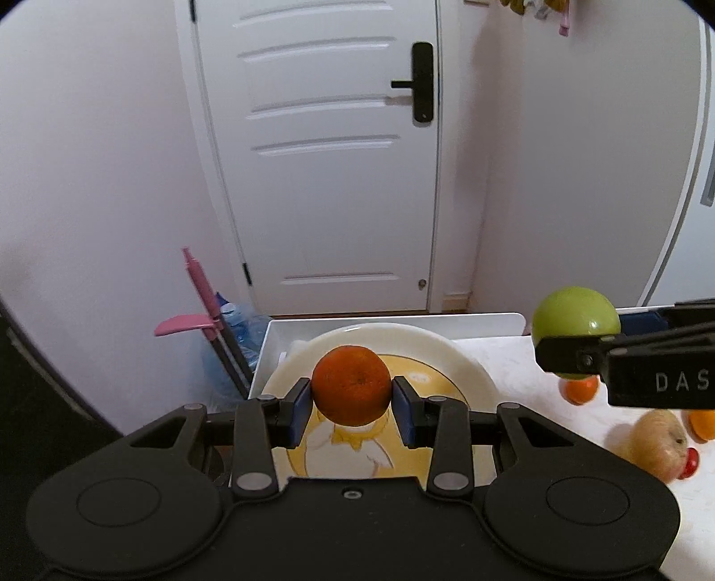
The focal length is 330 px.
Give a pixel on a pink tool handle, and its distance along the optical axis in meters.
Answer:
(199,286), 0.411 meters

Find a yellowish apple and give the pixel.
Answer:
(657,440)

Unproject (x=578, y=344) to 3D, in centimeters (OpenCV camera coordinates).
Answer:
(9.4, 1.5, 11.7)

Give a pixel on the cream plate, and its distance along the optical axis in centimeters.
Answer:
[452, 353], 30.0 centimeters

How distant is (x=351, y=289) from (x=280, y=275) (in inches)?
12.06

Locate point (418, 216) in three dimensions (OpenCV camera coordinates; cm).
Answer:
(23.7, -34.3, 117.7)

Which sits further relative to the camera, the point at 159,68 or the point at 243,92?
the point at 243,92

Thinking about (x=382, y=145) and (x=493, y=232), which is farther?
(x=493, y=232)

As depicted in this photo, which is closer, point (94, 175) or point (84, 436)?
point (84, 436)

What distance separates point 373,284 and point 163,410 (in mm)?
943

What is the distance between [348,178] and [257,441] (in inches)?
44.06

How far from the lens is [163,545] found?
0.038 metres

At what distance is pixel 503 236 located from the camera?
3.321 ft

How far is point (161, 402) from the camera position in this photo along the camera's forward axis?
775mm

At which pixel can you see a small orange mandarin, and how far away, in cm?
[351, 385], 13.5 cm

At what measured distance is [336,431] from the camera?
26.9cm

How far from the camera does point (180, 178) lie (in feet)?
2.914

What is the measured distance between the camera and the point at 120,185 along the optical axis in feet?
1.993

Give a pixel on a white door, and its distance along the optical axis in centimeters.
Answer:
[322,156], 103.3 centimeters

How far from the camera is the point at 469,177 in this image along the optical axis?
1.067 meters

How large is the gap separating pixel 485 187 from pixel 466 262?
13.40 inches

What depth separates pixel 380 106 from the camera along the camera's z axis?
91.6 cm
